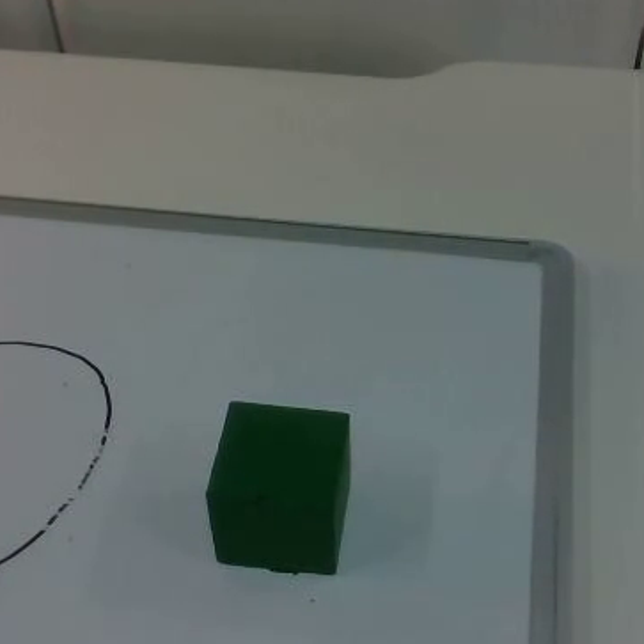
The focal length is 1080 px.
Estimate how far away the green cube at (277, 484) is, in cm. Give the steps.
Physical size ≈ 6.7 cm
Edges: (269, 570), (286, 408)
Size in pixels = √((286 − 269)² + (570 − 408)²) = 163 px
Distance from the camera = focal length × physical size / size in pixels = 1080 × 6.7 / 163 = 44.4 cm
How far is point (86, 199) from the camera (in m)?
0.612
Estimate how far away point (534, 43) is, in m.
0.712
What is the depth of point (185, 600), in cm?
43.5
